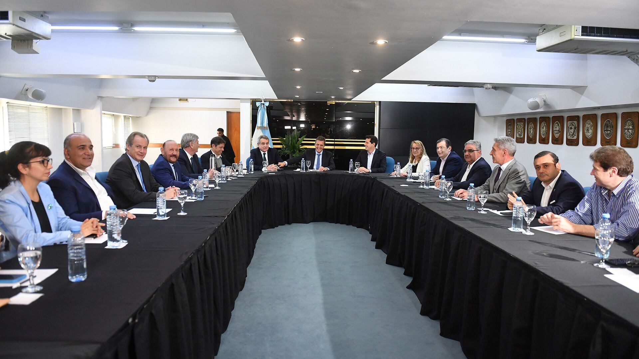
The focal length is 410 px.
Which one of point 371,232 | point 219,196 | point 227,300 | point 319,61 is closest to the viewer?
point 227,300

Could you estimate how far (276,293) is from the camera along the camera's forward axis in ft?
11.2

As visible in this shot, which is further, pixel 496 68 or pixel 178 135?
pixel 178 135

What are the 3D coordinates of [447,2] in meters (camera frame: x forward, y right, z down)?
(2.50, 0.78, -1.09)

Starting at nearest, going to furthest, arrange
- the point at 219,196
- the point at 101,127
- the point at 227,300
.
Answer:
the point at 227,300, the point at 219,196, the point at 101,127

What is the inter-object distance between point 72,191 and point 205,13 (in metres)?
2.63

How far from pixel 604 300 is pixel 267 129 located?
8.56 meters

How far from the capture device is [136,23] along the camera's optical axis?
5.16 m

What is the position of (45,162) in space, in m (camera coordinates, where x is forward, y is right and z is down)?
(2.06, -1.39, -0.09)

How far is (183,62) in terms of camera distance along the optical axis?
5707 mm

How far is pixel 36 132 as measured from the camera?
8000 mm

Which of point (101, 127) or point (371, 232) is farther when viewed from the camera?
point (101, 127)

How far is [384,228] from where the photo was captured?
4.79 m

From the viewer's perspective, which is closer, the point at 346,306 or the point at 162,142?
the point at 346,306

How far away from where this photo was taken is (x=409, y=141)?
9.48 metres

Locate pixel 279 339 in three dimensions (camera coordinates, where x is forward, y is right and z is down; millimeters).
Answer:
(2598, -256, 1024)

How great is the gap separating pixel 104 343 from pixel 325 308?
2159 mm

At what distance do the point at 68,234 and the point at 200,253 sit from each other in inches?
24.7

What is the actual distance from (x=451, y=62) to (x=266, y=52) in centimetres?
298

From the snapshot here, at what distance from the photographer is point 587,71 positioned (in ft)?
19.4

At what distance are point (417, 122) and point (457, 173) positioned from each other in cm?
400

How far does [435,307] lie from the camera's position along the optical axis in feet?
9.76

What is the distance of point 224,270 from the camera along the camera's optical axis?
2.79 metres
